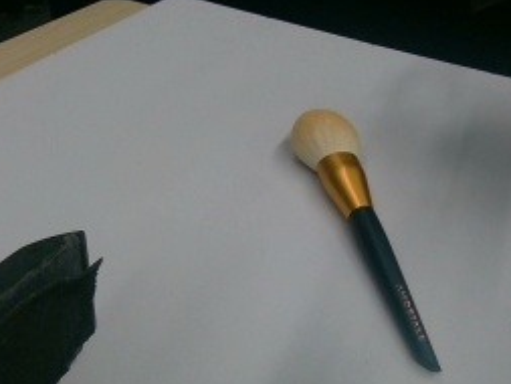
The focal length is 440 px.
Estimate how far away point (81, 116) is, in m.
0.331
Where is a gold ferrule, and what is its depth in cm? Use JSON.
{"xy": [342, 178], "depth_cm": 27.0}
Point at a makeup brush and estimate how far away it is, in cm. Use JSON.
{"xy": [324, 138], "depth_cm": 28.6}
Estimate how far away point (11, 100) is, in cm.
33.9
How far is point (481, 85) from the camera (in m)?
0.420
